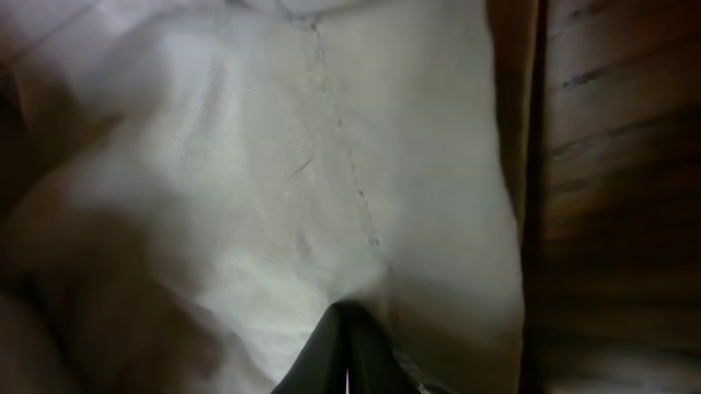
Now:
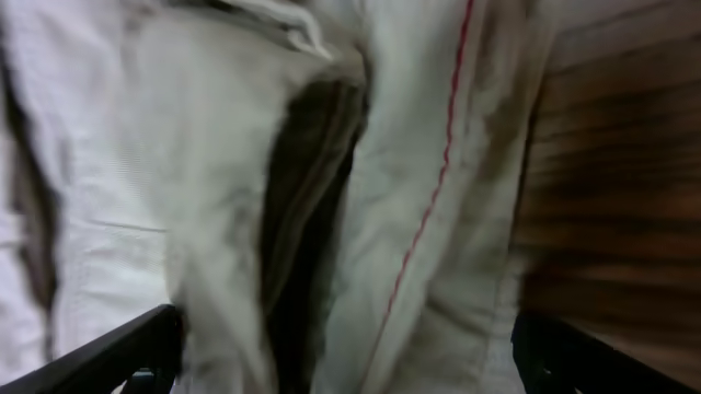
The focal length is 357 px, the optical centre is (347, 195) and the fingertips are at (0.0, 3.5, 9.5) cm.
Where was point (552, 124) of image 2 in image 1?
[578, 163]
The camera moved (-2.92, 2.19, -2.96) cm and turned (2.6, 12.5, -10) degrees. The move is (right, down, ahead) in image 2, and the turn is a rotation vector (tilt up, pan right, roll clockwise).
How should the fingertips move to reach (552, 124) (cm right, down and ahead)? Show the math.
Match in image 1: (578, 163)
Lens distortion: small
Without the rotation = (578, 163) rotated by (-2.6, -12.5, 10) degrees = (480, 212)
Disparity in y = 212 - 124 = 88 px
Pixels from centre = 212 - 195 = 17 px
Depth = (focal length · move down - pixels from centre · move ahead) / disparity = (357 · 2.19 - 17 · (-2.96)) / 88 = (781.83 - (-50.32)) / 88 = 832.15 / 88 = 9.5 cm
Right of the camera = (x - centre x) · depth / focal length = (552 - 347) · 9.5 / 357 = 5.5 cm
Down from the camera = (y - centre y) · depth / focal length = (124 - 195) · 9.5 / 357 = -1.9 cm
From the fingertips = (right, down, depth) - fingertips = (5.5, -1.9, 9.5) - (0.0, 3.5, 9.5) = (5.5, -5.4, 0.0) cm
Is that point where the fingertips would close? no
